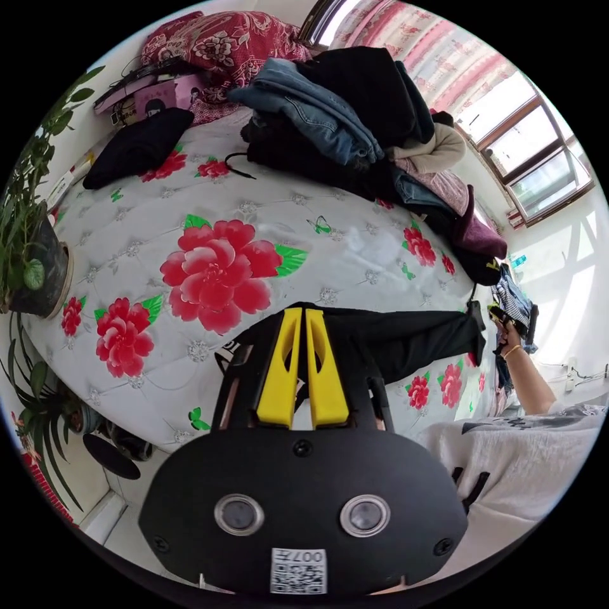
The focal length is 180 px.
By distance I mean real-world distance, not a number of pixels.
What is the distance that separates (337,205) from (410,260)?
12.93 inches

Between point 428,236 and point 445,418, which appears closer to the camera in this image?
point 445,418

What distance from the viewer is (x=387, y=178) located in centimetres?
55.4

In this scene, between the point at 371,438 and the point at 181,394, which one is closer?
the point at 371,438

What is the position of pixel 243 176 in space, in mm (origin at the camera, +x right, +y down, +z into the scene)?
(-191, -406, 443)

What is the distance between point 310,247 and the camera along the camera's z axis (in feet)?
1.473

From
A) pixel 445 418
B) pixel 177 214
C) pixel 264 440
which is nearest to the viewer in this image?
pixel 264 440

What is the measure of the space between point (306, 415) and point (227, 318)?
265 mm

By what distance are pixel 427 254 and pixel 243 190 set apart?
2.389 ft

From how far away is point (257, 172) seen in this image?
18.18 inches

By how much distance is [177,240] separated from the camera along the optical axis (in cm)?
34.4

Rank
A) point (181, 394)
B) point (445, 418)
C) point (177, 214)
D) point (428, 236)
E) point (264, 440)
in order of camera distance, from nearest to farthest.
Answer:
point (264, 440), point (181, 394), point (177, 214), point (445, 418), point (428, 236)

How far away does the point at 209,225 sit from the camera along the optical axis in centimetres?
37.7

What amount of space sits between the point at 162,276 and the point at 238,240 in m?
0.198

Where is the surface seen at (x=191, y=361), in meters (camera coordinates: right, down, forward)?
(-0.228, 0.105, 0.305)

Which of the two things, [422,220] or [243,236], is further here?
[422,220]

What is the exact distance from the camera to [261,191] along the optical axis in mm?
447

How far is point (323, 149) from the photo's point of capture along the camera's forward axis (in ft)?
1.272

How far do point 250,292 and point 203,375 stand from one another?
0.199 m

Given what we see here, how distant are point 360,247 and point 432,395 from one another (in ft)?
1.796

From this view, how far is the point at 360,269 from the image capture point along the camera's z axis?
48.5 cm

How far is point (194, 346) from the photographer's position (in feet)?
1.032

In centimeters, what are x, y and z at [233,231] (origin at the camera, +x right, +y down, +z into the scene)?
(-17.8, -18.7, 39.2)
